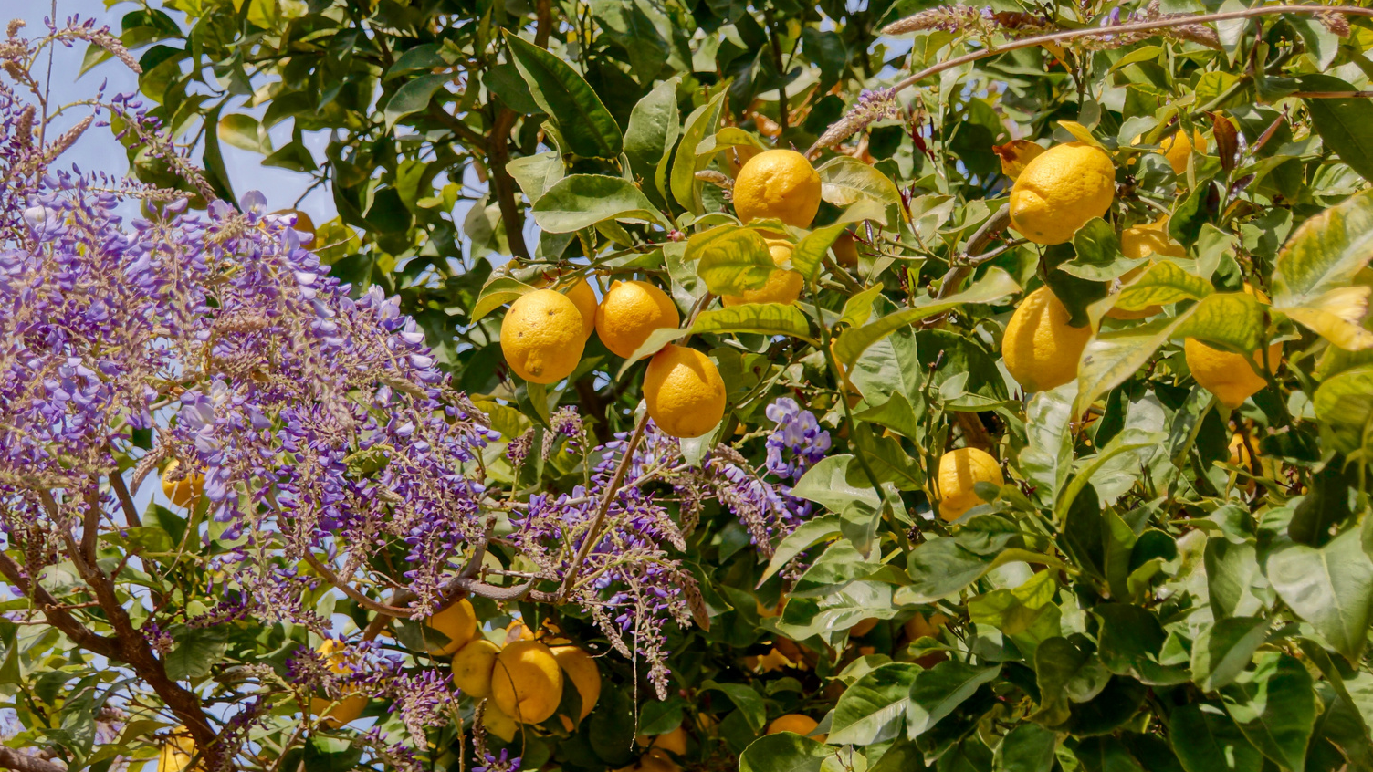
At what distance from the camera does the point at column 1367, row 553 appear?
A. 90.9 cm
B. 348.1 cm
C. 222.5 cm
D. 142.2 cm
A.
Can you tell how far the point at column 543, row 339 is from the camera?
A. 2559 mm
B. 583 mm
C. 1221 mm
C.
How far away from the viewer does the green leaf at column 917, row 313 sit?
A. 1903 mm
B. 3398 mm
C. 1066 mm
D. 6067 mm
C.
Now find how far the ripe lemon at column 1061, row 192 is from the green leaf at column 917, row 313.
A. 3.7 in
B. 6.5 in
B.
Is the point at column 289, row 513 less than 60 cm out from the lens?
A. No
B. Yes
A.
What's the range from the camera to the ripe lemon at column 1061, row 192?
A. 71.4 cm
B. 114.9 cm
B.
